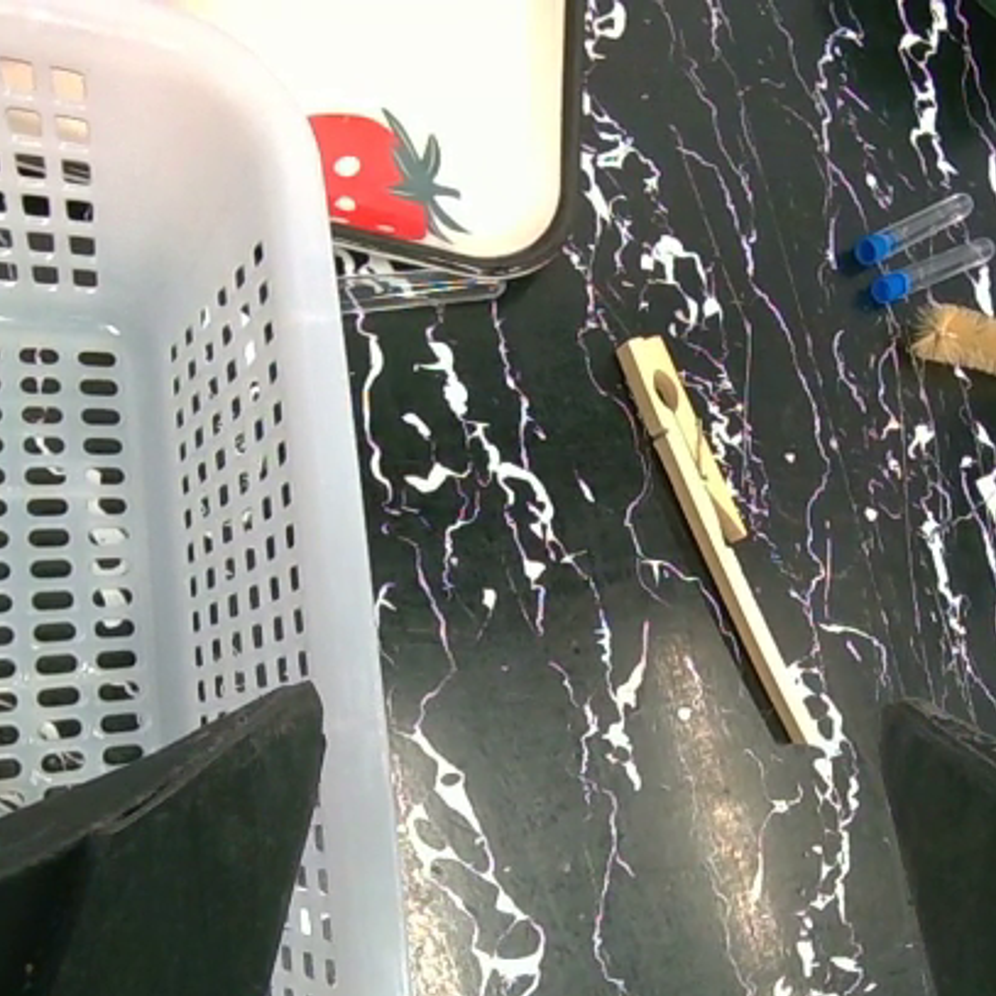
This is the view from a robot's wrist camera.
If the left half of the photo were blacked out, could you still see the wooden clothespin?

Yes

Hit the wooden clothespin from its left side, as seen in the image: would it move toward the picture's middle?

No

